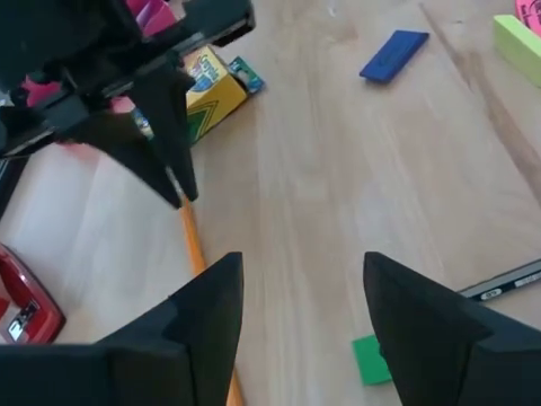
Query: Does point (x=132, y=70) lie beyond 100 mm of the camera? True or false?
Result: true
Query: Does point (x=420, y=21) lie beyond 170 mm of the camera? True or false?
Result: true
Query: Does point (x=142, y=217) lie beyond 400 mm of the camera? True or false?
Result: false
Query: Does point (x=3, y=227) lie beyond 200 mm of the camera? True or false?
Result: true
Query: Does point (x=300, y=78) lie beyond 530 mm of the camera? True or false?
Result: false
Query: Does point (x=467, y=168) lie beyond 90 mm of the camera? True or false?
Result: true
